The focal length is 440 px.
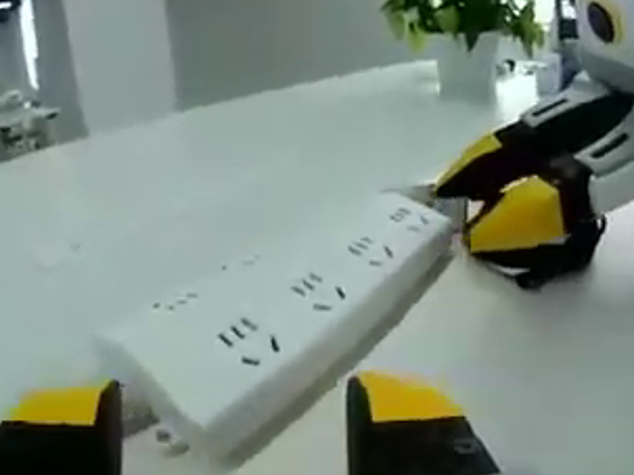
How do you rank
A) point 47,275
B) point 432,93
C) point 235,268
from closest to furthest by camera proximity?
point 235,268 → point 47,275 → point 432,93

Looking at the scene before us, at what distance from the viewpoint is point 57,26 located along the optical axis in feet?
7.110

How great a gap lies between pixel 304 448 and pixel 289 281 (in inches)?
3.14

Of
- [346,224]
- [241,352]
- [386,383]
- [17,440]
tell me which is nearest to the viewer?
[17,440]

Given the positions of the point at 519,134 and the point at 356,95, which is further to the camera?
the point at 356,95

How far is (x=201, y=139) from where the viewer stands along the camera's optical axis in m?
0.684

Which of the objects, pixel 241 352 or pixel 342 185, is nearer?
pixel 241 352

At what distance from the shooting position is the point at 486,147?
0.248m

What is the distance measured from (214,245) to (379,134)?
34.9cm

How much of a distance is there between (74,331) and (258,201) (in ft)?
0.719

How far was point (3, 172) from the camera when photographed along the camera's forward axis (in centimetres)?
61.5

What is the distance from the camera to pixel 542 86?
2.818 ft

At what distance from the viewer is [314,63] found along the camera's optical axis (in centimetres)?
274.1

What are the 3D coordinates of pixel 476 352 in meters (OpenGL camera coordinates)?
(0.079, -0.057, -0.202)

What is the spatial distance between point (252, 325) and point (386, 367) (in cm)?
6.6

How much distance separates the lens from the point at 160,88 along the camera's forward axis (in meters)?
2.764

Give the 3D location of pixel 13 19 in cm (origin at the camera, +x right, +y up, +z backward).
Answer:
(-312.4, 225.3, -341.5)

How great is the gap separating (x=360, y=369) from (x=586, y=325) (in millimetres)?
125

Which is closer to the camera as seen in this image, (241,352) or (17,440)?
(17,440)

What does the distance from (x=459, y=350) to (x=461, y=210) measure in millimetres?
122

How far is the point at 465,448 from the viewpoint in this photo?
0.265 ft

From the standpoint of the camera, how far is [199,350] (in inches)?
6.71

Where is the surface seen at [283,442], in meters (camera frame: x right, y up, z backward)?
(-0.010, -0.082, -0.163)
